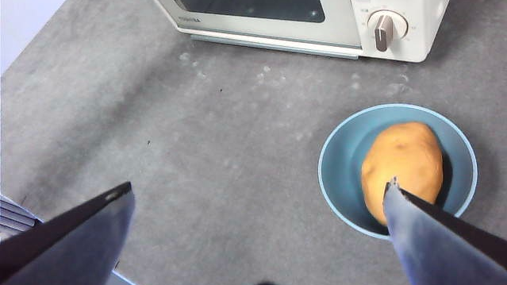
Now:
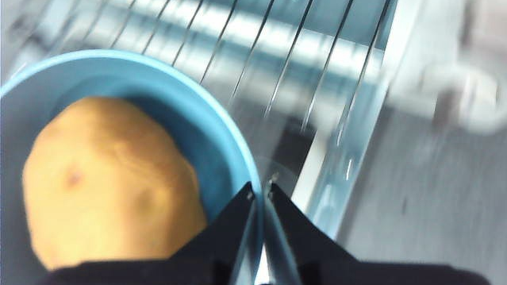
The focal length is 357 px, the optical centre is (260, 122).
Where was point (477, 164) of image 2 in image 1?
[428, 95]
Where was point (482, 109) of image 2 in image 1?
[410, 43]
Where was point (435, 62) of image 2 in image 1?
[368, 7]
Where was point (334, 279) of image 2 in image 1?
on the gripper
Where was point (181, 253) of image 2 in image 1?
on the gripper
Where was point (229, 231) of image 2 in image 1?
on the gripper
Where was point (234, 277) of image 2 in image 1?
on the gripper
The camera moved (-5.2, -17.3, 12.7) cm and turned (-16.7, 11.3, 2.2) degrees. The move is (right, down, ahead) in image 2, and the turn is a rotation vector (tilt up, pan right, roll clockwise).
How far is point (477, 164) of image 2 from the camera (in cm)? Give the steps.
Match in image 1: (428, 95)
Lens distortion: small
With the camera's turn undone = (428, 95) rotated by (16.7, -11.3, -2.2) degrees = (353, -15)
Parallax in y = -15 - 164 = -179 px
Pixels from centre = -15 - 122 = -137 px
Depth = (focal length * move down - pixels from centre * move ahead) / parallax = (357 * (-17.3) - (-137) * 12.7) / (-179) = (-6176.1 - (-1739.9)) / (-179) = -4436.2 / (-179) = 24.8 cm
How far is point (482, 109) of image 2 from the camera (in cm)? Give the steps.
Match in image 1: (410, 43)
Lens distortion: small
With the camera's turn undone = (410, 43) rotated by (16.7, -11.3, -2.2) degrees = (339, -73)
Parallax in y = -73 - 109 = -182 px
Pixels from centre = -73 - 122 = -195 px
Depth = (focal length * move down - pixels from centre * move ahead) / parallax = (357 * (-17.3) - (-195) * 12.7) / (-182) = (-6176.1 - (-2476.5)) / (-182) = -3699.6 / (-182) = 20.3 cm
